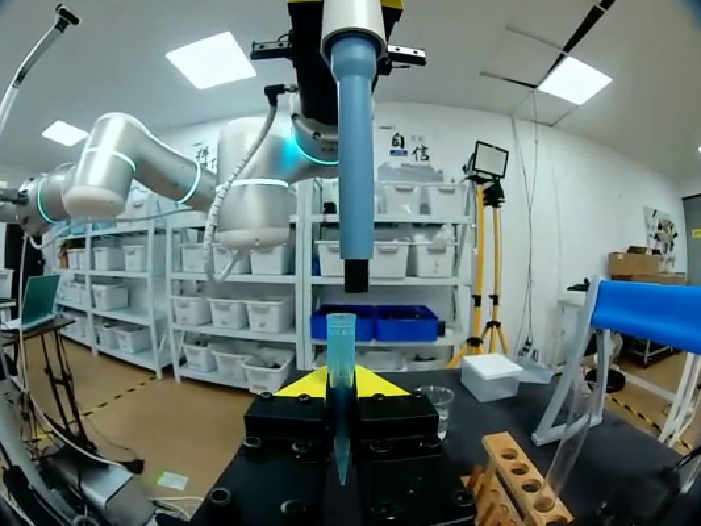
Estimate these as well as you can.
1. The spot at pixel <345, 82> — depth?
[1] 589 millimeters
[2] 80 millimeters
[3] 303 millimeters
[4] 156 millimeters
[2]
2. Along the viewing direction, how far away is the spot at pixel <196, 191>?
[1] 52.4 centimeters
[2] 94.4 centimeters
[1]
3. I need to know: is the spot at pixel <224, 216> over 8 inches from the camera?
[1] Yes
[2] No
[1]
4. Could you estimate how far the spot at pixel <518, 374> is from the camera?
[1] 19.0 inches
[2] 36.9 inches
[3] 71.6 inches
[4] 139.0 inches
[1]
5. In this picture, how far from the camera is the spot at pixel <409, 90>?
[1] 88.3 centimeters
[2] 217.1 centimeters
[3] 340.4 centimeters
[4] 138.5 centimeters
[2]
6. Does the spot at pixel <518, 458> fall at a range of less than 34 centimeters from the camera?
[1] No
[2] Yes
[2]
